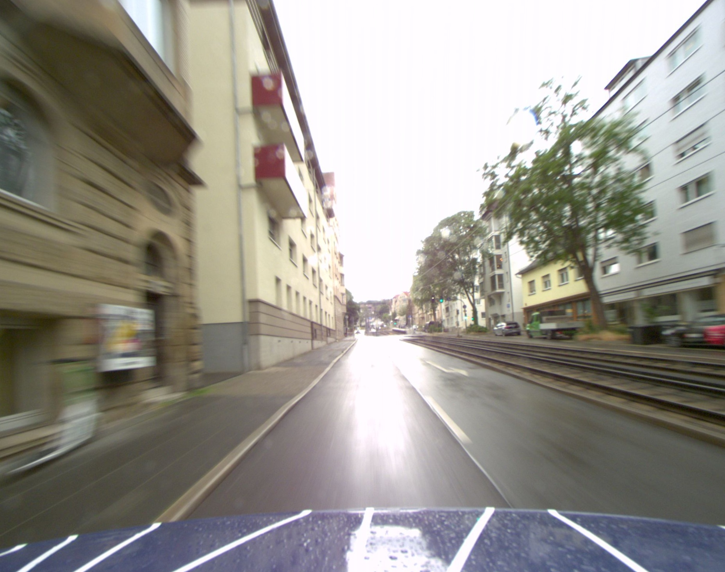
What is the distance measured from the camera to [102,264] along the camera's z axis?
6028 mm

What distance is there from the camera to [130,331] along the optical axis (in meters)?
5.90

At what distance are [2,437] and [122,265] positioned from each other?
305cm

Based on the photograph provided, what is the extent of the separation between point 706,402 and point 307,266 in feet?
71.8

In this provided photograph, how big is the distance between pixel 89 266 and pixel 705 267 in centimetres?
2655

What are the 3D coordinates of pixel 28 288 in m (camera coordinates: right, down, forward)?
(-4.24, 0.05, 4.64)

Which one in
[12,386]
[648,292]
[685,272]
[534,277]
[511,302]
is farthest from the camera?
[511,302]

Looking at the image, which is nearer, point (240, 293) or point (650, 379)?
point (650, 379)

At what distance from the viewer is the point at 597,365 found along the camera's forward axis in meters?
11.9

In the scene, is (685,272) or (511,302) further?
(511,302)

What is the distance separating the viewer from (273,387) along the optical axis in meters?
9.81

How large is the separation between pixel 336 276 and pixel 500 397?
41529mm

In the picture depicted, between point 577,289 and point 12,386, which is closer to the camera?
point 12,386

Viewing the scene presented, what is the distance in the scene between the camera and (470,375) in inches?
454

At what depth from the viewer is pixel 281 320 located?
1638cm

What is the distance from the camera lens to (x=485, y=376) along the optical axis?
11089 millimetres

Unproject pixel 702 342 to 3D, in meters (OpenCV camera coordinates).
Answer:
(14.21, 2.38, 14.33)

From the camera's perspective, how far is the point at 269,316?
14.5 meters

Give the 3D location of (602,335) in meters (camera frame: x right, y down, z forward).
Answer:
(14.86, 3.12, 21.40)

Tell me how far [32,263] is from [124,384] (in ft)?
6.93

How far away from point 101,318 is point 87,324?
20 cm

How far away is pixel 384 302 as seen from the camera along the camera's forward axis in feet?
242

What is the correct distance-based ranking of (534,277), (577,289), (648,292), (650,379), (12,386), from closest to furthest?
(12,386)
(650,379)
(648,292)
(577,289)
(534,277)
